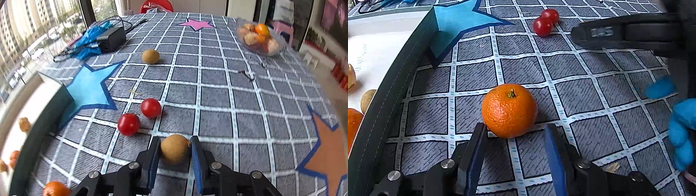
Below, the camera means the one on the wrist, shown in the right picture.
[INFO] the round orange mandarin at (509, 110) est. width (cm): 3.4
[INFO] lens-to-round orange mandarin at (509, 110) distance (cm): 10.8
